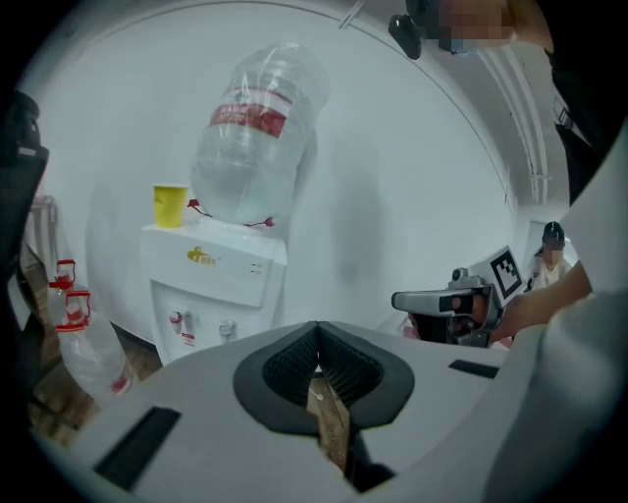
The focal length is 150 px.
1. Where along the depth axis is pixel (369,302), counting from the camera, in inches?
Around 28.0 inches
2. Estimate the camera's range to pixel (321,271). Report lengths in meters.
Around 0.603 meters
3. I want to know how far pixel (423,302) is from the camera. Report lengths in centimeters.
Around 15.8 centimeters
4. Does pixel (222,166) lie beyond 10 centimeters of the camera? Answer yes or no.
Yes
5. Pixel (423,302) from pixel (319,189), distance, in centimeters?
Around 48.2 centimeters
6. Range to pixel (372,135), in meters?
Around 0.508 meters
